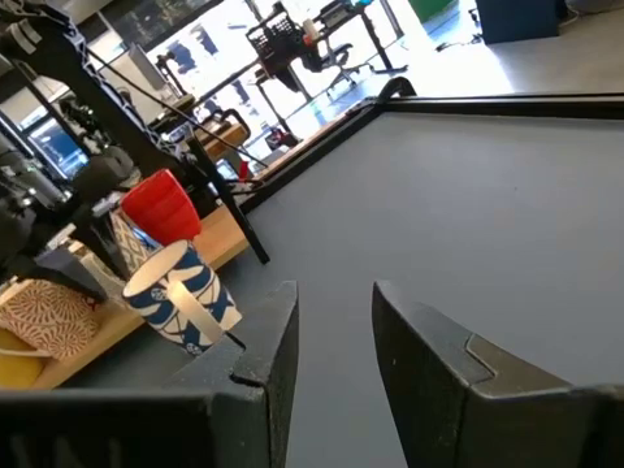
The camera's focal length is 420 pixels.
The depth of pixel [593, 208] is 298 millimeters.
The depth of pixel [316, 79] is 2981 millimeters.
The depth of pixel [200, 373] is 61 millimeters.
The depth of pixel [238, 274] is 485 millimeters.
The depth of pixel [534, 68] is 2132 millimeters.
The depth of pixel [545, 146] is 379 millimeters.
